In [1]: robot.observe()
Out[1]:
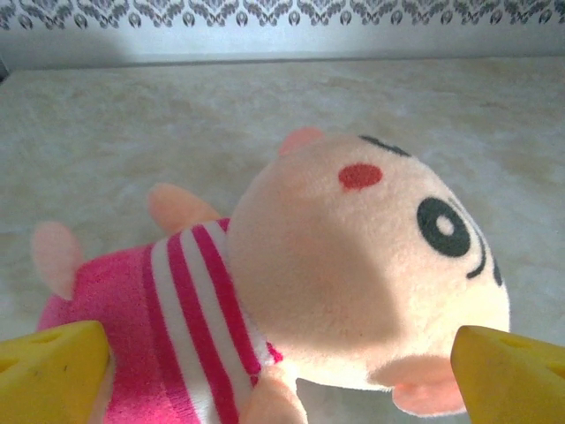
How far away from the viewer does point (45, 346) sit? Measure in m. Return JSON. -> {"value_m": 0.075}
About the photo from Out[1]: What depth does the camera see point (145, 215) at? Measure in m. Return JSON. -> {"value_m": 0.236}
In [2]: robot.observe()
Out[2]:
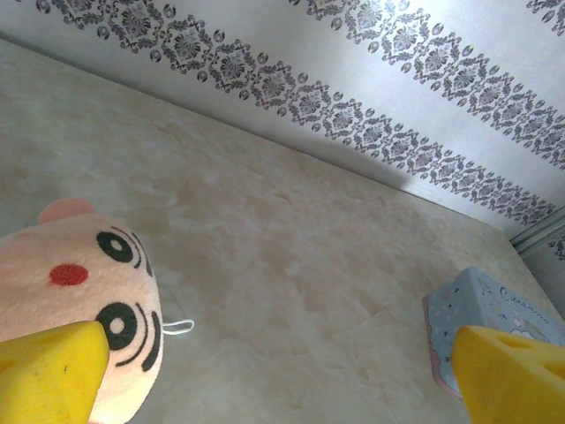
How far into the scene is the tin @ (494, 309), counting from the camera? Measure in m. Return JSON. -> {"value_m": 0.380}
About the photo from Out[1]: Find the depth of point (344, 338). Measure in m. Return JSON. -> {"value_m": 0.108}
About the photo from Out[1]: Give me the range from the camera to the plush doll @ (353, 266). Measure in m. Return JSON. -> {"value_m": 0.109}
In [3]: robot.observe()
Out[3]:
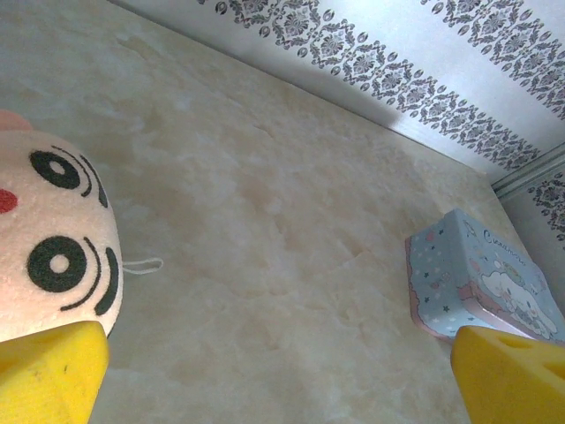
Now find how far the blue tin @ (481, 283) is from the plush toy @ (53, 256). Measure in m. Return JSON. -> {"value_m": 0.362}
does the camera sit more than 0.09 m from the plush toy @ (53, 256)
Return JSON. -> {"value": true}
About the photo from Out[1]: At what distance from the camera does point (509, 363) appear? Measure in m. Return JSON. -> {"value_m": 0.073}
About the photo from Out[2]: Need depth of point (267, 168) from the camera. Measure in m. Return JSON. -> {"value_m": 0.464}
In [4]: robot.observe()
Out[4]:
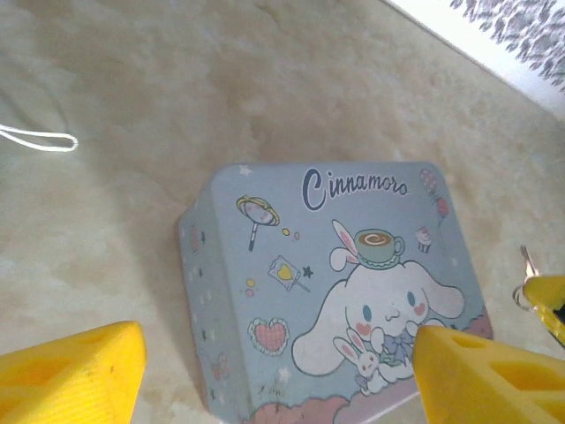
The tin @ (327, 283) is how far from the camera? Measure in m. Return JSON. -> {"value_m": 0.171}
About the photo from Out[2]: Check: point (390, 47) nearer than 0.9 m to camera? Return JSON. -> {"value": true}
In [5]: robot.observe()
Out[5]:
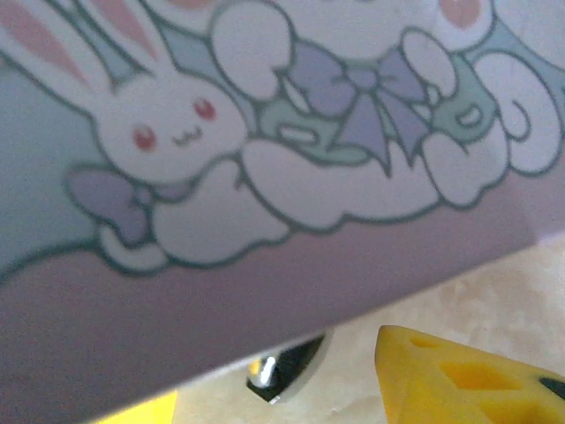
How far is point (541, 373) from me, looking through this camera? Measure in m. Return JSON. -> {"value_m": 0.066}
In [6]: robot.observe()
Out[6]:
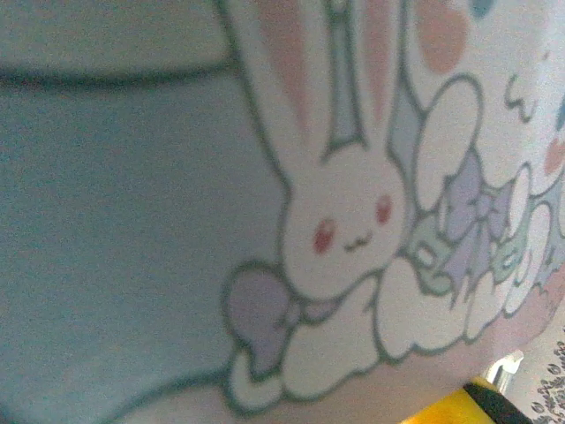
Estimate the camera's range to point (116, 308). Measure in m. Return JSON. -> {"value_m": 0.036}
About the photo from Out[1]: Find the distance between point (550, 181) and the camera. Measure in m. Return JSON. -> {"value_m": 0.264}
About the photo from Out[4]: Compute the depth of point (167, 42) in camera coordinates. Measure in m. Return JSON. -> {"value_m": 0.253}
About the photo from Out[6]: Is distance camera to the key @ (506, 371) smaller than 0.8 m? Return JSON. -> {"value": true}
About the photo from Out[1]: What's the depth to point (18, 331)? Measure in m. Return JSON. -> {"value_m": 0.179}
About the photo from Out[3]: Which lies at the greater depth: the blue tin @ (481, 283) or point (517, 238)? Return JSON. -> {"value": "point (517, 238)"}
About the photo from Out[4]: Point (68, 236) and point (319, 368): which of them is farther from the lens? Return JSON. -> {"value": "point (68, 236)"}
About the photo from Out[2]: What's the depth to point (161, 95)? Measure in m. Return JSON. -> {"value_m": 0.456}
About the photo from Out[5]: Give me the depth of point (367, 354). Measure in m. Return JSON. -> {"value_m": 0.124}
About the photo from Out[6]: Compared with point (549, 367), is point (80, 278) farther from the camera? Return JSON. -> {"value": false}
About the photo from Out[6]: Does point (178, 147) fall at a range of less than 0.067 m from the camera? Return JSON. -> {"value": true}
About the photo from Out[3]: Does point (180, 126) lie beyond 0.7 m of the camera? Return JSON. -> {"value": false}
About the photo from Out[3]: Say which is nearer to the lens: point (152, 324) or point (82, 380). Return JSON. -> {"value": "point (82, 380)"}
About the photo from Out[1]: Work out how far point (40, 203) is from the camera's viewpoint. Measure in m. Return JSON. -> {"value_m": 0.244}
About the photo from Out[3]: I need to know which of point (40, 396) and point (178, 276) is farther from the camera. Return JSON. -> {"value": "point (178, 276)"}
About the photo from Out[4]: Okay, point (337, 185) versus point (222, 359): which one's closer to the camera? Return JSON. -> {"value": "point (222, 359)"}
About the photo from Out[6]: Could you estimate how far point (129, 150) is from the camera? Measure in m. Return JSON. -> {"value_m": 0.033}
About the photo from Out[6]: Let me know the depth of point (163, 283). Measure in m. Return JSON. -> {"value_m": 0.038}
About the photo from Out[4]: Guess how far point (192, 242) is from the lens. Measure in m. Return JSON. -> {"value_m": 0.188}
